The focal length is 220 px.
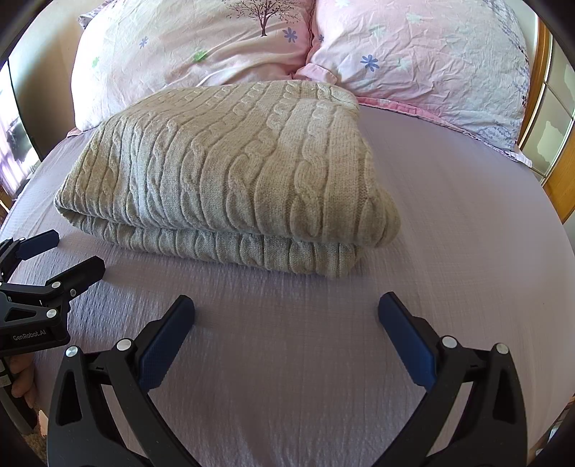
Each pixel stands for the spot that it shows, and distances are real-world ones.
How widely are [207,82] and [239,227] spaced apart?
280mm

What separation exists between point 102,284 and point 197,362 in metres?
0.087

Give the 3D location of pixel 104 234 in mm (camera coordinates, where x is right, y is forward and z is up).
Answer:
(-126, 113, 0)

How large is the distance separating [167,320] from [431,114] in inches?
14.88

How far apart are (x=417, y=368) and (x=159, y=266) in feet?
0.464

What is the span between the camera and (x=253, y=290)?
0.109 m

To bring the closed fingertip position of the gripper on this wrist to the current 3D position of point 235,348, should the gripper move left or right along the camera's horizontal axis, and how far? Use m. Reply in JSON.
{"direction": "left", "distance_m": 0.026}

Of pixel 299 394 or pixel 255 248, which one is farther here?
pixel 255 248

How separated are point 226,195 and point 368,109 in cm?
27.2

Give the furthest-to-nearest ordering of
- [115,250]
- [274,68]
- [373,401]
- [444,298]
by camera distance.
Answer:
[274,68]
[115,250]
[444,298]
[373,401]

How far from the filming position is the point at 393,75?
0.208 metres

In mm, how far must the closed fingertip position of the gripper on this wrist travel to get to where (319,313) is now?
32

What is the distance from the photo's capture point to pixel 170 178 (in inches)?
3.32

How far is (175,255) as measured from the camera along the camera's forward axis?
4.54 inches

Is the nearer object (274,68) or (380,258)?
(380,258)

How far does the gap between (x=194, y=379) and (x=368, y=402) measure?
0.268 ft

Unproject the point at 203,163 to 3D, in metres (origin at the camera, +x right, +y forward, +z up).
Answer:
(-0.033, 0.081, 0.029)

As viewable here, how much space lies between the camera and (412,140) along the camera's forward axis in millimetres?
206

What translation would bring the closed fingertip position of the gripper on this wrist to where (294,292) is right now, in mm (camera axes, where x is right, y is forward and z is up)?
(2, -21, 8)

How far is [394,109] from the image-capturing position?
25.3cm

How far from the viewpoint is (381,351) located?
8.8 cm

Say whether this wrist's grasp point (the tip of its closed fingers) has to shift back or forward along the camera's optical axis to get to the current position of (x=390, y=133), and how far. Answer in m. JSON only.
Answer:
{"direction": "forward", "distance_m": 0.081}

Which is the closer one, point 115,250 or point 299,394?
point 299,394

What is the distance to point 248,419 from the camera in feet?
0.227

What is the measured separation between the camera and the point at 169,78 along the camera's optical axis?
0.234 metres

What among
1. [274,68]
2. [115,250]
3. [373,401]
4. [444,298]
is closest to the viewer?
[373,401]

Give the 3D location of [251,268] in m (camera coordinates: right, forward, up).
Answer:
(-0.019, 0.116, -0.018)
